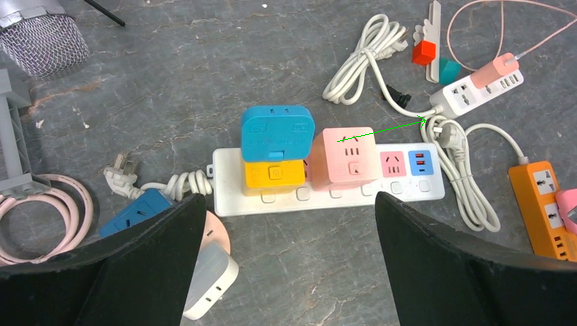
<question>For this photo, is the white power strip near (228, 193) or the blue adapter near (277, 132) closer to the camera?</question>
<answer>blue adapter</answer>
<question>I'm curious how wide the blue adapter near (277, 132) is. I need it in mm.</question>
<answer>64</answer>
